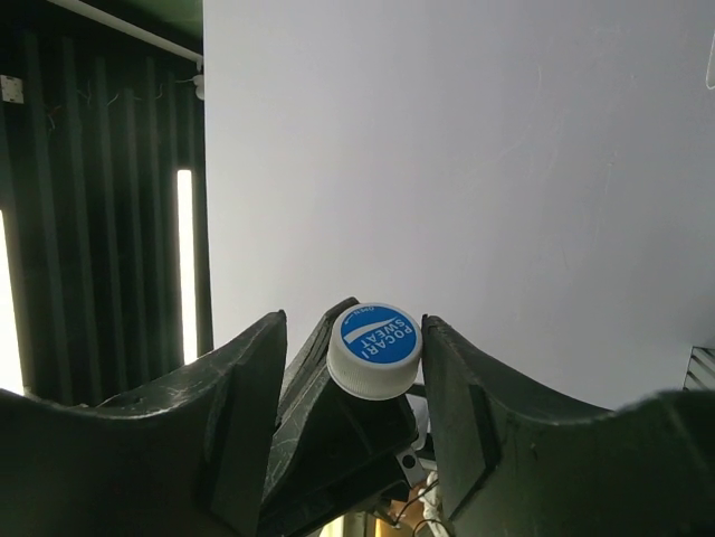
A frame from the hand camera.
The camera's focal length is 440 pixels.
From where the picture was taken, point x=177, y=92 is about 128.1 centimetres away.
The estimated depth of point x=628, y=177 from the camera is 69.1 centimetres.
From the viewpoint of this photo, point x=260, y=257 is 92.0 centimetres away.
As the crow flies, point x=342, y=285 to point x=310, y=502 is 66.4 centimetres.
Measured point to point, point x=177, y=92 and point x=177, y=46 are 13.5 centimetres apart.
